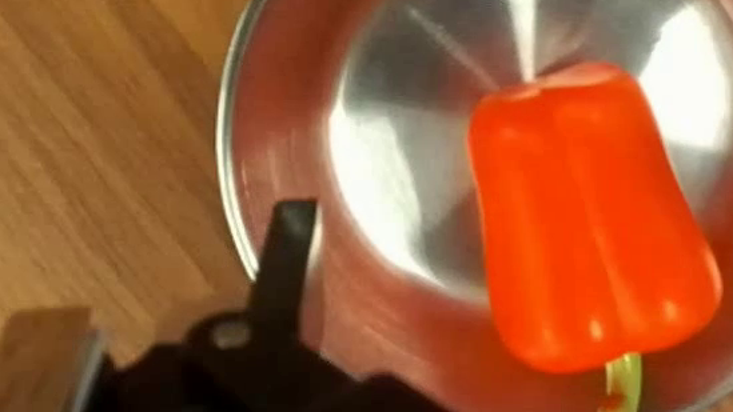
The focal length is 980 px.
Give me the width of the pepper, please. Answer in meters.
Approx. 0.044 m
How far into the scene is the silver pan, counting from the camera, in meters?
Approx. 0.221 m
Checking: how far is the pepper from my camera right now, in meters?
Approx. 0.193 m
